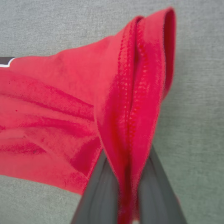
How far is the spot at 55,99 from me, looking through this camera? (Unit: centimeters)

The depth is 14.1 centimeters.

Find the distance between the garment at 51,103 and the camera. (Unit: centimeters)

It's about 14.2 centimeters away.

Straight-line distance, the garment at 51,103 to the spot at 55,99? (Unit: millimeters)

approx 5 millimeters

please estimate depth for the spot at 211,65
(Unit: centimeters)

10.4 centimeters, roughly.

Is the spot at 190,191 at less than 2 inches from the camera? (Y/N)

N

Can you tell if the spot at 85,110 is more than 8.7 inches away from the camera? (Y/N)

N

